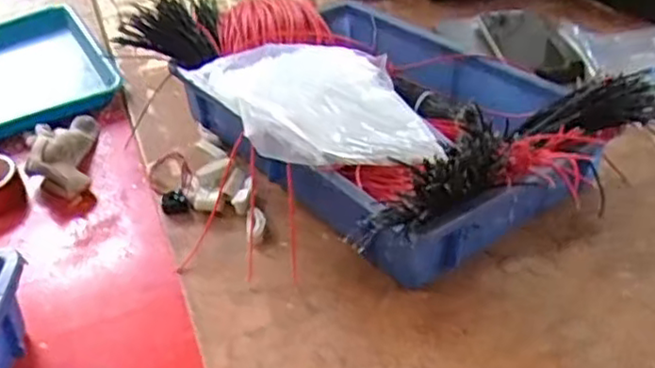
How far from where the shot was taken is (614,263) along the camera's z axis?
24.22 inches

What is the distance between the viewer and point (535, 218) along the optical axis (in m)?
0.632

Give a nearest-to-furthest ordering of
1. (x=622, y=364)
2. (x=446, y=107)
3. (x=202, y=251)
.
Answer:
(x=622, y=364) → (x=202, y=251) → (x=446, y=107)

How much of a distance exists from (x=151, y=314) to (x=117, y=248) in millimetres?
107

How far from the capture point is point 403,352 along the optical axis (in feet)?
1.774

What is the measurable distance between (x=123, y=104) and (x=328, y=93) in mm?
353

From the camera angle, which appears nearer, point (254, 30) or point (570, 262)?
point (570, 262)

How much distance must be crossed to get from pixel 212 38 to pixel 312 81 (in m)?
0.224

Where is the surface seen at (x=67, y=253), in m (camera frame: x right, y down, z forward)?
(-0.261, 0.070, 0.670)

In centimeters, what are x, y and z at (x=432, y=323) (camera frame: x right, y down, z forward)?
(8.6, 11.5, 56.6)

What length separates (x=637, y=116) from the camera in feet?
2.061

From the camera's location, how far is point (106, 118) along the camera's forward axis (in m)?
0.866

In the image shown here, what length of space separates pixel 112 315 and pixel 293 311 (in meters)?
0.167

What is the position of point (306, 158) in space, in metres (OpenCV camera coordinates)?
(-0.019, -0.023, 0.612)

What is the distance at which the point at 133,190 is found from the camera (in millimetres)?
746

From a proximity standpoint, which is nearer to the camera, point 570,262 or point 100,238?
point 570,262

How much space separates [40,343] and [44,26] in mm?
665

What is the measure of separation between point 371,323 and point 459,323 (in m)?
0.072

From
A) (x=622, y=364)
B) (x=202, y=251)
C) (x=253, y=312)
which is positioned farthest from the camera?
(x=202, y=251)

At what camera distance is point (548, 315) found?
1.856 ft

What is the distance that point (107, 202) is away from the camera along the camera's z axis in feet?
2.418

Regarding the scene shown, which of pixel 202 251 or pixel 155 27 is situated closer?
pixel 202 251

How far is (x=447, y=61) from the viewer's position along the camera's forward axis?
2.656 ft
